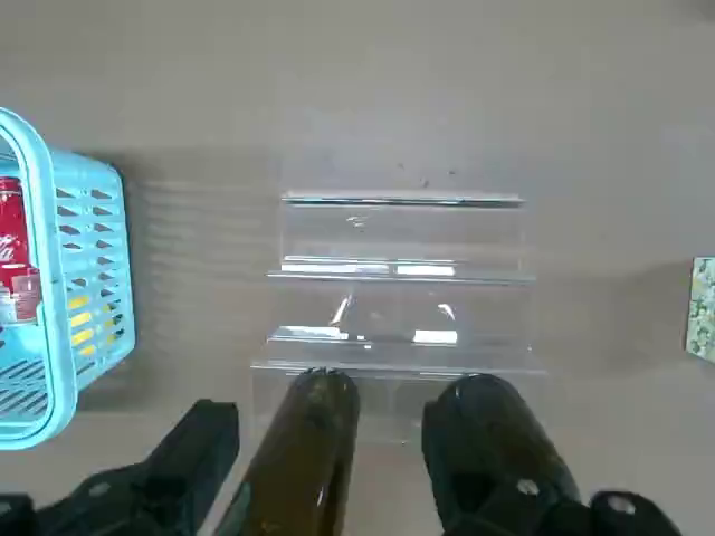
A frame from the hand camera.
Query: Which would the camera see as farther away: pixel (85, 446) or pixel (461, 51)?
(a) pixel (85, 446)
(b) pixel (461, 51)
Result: (a) pixel (85, 446)
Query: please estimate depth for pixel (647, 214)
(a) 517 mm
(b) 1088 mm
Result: (a) 517 mm
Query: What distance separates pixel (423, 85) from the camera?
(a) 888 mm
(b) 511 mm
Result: (b) 511 mm
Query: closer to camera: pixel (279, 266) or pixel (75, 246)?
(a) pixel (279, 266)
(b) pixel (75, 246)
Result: (b) pixel (75, 246)
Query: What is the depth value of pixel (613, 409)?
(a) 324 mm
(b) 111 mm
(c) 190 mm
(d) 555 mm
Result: (d) 555 mm
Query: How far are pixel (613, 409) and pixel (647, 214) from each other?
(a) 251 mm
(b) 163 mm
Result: (a) 251 mm
